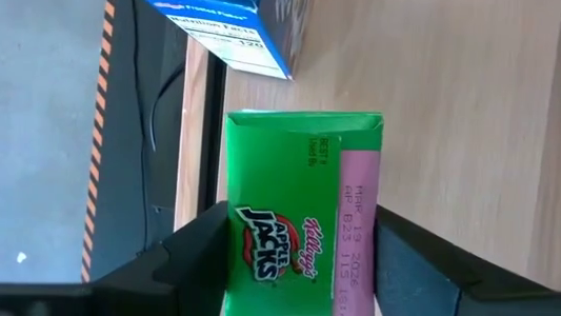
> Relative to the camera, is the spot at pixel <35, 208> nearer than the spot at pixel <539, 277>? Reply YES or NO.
NO.
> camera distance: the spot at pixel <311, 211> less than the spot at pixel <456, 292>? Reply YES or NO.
NO.
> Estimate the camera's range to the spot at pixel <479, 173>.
Approx. 20.6 cm.
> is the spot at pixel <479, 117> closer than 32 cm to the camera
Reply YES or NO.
YES.
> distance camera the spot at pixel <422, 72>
Approx. 20.9 cm.
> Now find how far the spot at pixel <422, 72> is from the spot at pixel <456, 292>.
Approx. 17.5 cm.
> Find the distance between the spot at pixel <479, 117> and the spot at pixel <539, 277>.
Approx. 13.1 cm.
